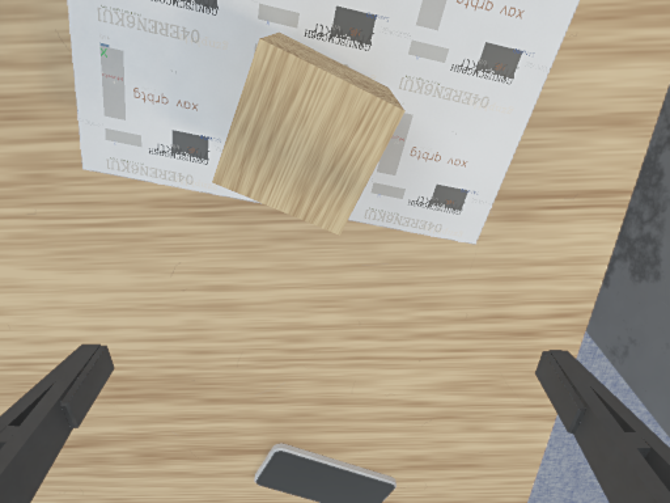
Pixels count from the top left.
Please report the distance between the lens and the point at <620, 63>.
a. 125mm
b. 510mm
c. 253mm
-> c.
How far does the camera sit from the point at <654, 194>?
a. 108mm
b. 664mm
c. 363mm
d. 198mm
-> b.
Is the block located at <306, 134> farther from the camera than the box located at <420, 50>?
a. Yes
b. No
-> b.
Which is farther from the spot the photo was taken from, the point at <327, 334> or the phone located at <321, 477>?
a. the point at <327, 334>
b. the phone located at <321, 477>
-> b.
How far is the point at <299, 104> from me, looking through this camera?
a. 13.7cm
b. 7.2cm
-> a.
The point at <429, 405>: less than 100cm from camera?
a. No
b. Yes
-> b.
